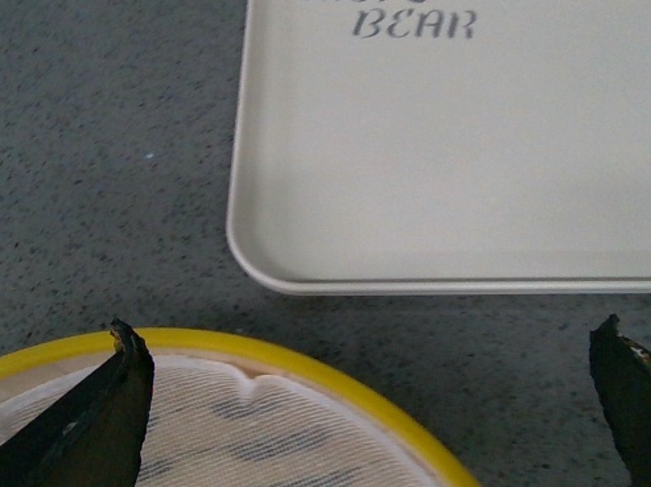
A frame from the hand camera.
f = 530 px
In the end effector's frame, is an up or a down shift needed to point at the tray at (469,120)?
down
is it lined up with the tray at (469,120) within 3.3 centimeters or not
no
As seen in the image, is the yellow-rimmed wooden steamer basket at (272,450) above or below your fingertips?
below
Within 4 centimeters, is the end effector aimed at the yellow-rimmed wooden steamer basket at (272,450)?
no
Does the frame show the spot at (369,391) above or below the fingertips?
below
